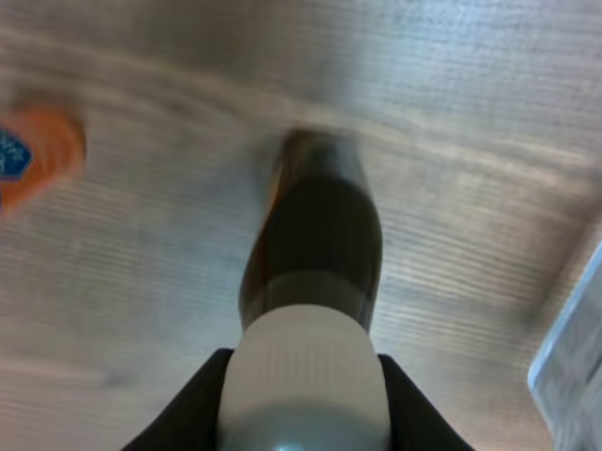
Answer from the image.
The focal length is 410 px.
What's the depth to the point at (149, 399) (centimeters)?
I'd estimate 22.0cm.
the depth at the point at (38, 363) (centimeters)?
Maybe 21.2cm.
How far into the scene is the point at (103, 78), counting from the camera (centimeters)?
Looks like 14.7cm.
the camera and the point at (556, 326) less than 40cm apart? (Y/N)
Y
